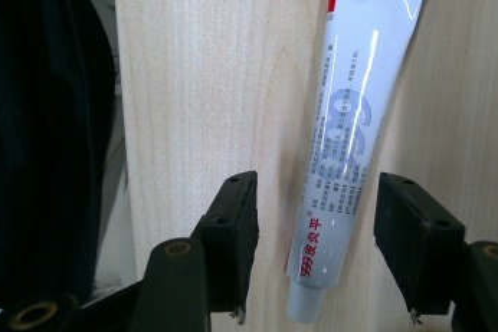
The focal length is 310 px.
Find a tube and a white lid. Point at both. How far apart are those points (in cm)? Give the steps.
Tube: pixel (370, 25), depth ≈ 10.4 cm
White lid: pixel (305, 298), depth ≈ 12.3 cm
Difference in the image plane ≈ 10.1 cm
Depth difference = 12.3 − 10.4 = 1.9 cm
Distance = √(difference in the image plane² + depth difference²) = √(10.1² + 1.9²) = 10.3 cm
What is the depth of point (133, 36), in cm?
12.7
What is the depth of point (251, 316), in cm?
14.5
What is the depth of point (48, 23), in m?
0.182
